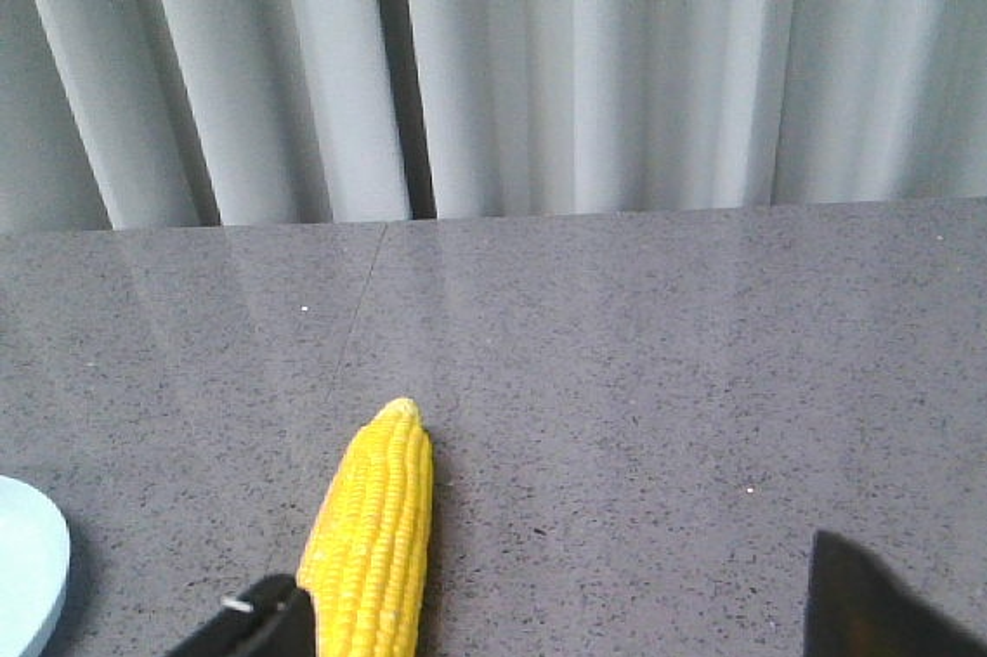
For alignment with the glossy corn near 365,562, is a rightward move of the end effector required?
No.

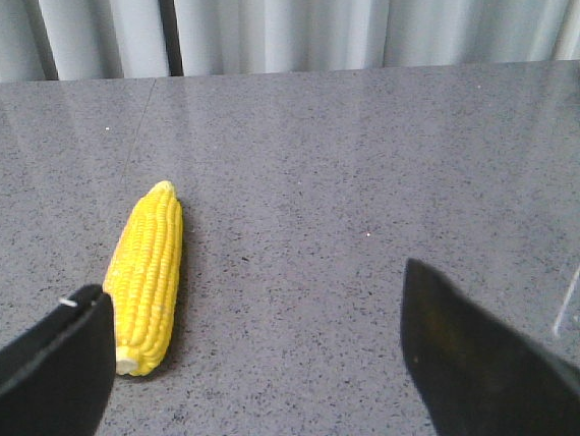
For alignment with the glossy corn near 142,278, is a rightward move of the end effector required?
No.

